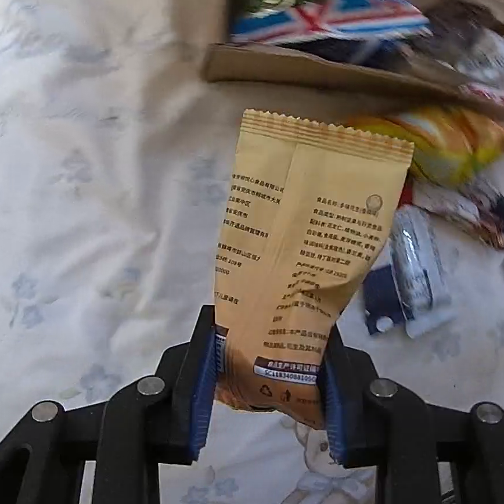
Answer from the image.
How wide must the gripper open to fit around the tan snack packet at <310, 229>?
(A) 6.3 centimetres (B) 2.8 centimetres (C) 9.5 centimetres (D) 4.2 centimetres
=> D
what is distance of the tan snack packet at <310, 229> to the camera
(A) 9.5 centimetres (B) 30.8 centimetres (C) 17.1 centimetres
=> A
